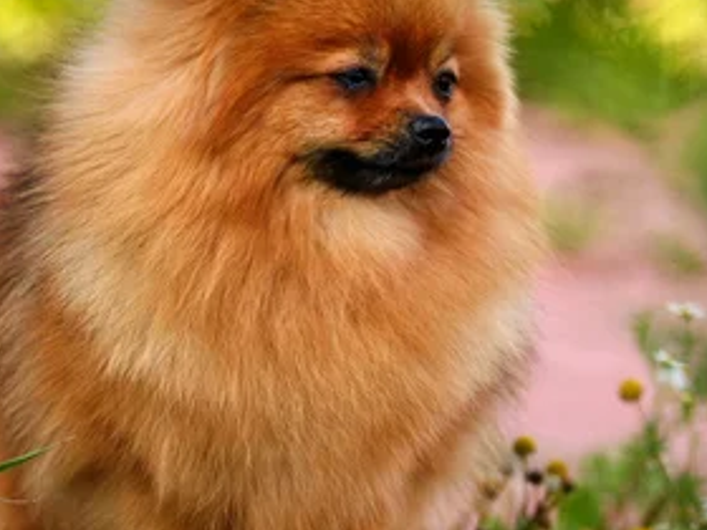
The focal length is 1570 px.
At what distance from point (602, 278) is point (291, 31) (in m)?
5.48

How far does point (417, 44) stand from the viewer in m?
3.23

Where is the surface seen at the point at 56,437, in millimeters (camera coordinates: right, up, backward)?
(-578, -337, -3055)

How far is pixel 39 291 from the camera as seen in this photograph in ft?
10.2

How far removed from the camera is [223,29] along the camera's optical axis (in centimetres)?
316

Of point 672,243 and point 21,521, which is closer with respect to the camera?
point 672,243

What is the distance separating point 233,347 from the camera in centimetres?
301

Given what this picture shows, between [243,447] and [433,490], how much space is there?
514mm

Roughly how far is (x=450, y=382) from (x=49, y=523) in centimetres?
88

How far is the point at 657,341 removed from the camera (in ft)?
14.0

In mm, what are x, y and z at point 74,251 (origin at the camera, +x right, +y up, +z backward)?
(-538, 26, -3035)

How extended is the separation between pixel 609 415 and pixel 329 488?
3552 millimetres

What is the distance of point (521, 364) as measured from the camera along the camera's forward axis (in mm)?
3406

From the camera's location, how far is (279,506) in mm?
3052

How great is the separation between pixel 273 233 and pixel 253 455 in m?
0.45

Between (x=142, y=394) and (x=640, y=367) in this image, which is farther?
(x=640, y=367)

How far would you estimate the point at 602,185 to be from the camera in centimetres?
128

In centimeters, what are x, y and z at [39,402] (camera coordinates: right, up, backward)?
(-62, -27, -308)

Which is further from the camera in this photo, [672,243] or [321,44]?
[321,44]

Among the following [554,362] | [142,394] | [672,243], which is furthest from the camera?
[554,362]

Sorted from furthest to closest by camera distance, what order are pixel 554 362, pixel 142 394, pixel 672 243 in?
pixel 554 362, pixel 142 394, pixel 672 243

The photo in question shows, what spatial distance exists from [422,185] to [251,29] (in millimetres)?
486

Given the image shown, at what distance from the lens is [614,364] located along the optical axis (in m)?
7.29
